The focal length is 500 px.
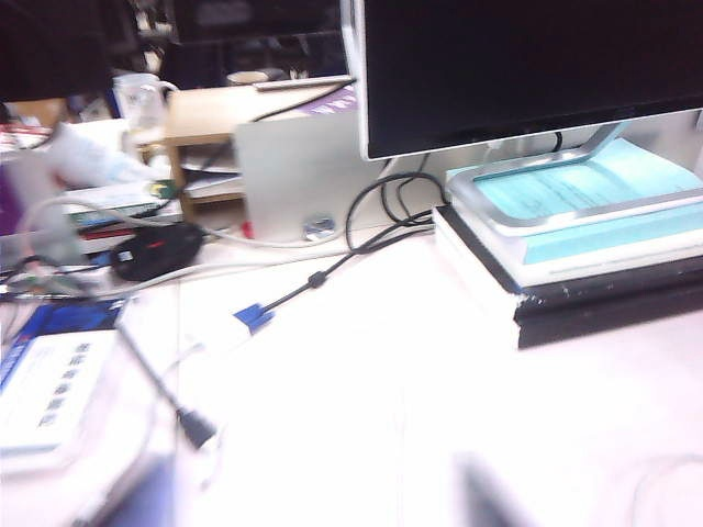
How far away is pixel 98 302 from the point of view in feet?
1.78

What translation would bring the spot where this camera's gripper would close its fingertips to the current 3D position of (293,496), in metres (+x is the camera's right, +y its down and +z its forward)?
(-0.041, 0.136, 0.279)

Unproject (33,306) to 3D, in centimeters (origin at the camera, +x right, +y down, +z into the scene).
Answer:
(-35.9, 4.6, 55.0)

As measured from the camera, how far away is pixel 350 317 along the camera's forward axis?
0.54 m

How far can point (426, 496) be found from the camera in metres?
0.37

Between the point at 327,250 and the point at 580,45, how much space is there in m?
0.36

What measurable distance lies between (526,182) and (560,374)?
0.22 metres

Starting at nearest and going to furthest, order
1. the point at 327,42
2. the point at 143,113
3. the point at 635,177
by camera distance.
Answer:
the point at 635,177
the point at 327,42
the point at 143,113

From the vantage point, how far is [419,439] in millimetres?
411

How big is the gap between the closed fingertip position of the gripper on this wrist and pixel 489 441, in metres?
0.35

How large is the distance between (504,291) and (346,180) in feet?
0.85

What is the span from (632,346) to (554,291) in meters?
0.09

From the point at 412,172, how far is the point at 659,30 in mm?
280

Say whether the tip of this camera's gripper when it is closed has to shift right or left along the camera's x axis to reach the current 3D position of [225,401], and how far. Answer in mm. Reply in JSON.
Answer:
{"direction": "left", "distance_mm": 113}

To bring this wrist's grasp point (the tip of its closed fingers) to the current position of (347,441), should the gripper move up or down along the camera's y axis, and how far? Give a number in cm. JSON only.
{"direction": "down", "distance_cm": 10.8}

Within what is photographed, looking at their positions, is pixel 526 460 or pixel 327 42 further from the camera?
pixel 327 42

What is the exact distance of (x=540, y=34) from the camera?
0.42 metres

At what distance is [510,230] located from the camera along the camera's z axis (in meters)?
0.48

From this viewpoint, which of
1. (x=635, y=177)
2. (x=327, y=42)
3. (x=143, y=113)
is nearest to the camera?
(x=635, y=177)

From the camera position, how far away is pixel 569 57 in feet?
1.45

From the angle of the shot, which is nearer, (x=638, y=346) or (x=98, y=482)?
(x=98, y=482)

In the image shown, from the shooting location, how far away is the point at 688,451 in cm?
39.3

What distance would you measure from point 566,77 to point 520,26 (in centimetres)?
7.2

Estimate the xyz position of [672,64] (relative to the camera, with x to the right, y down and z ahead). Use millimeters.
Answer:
(297, -192, 476)

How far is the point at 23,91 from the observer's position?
60.0 centimetres

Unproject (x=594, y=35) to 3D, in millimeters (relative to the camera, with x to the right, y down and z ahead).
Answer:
(203, -200, 436)

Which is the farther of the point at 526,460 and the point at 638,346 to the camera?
the point at 638,346
